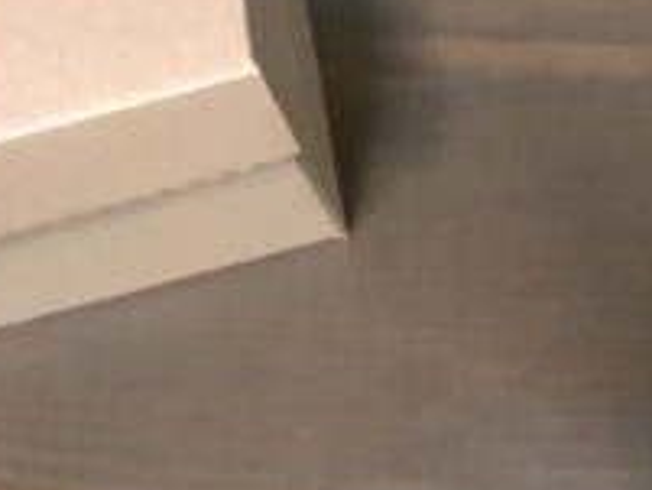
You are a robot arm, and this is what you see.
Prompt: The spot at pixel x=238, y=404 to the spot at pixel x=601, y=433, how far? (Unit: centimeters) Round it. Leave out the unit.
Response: 12

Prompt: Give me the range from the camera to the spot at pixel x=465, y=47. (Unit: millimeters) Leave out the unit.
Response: 407

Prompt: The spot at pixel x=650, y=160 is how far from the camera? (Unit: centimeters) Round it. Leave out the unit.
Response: 36

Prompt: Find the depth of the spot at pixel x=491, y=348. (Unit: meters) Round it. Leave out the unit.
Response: 0.35

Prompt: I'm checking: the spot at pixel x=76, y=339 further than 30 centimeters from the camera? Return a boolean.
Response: true

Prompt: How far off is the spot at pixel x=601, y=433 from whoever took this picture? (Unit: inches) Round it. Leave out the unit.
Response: 13

